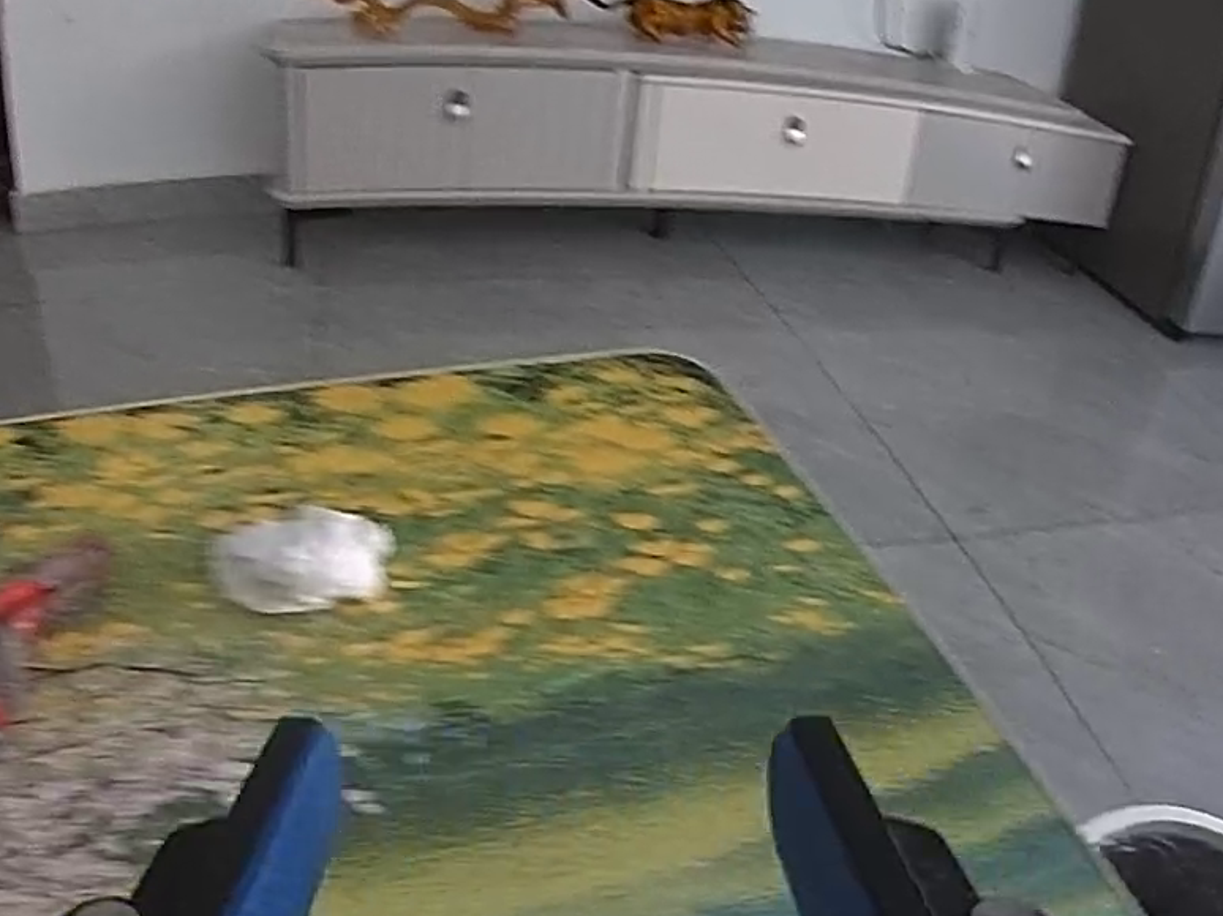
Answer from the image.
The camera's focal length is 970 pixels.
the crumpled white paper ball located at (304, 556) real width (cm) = 4
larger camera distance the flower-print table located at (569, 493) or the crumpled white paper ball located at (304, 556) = flower-print table
